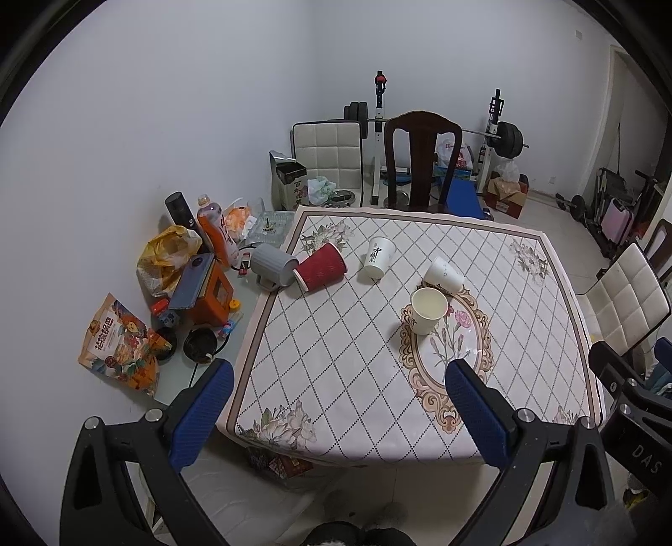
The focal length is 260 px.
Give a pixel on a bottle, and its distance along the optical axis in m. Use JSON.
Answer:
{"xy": [214, 229], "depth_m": 0.587}

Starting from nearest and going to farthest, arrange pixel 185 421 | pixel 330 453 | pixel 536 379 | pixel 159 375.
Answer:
pixel 185 421, pixel 330 453, pixel 536 379, pixel 159 375

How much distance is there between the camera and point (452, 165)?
3.910 feet

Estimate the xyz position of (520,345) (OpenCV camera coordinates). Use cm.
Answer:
(42.5, 14.2, 47.7)

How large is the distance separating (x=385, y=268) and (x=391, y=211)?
0.29m

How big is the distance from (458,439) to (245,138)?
1149mm

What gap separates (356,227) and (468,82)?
6.686ft

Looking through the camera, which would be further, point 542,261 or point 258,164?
point 258,164

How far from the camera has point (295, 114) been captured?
131.3 cm

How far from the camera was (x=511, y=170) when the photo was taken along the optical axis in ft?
5.56

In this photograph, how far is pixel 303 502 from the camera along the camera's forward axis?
0.48 metres

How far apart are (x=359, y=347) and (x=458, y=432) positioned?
0.27m

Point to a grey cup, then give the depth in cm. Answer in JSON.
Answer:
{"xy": [274, 266], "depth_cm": 58.3}

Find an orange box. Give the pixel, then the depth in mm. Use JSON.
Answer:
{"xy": [210, 300], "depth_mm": 508}

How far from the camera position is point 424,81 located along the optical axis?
159.2 centimetres

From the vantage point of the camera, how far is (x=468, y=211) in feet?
5.28

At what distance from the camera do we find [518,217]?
1.91 metres

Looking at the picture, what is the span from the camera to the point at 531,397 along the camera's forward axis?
396 millimetres

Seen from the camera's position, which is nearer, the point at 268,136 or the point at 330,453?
the point at 330,453

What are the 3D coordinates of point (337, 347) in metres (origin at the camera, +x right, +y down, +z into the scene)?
(0.000, 0.130, 0.522)
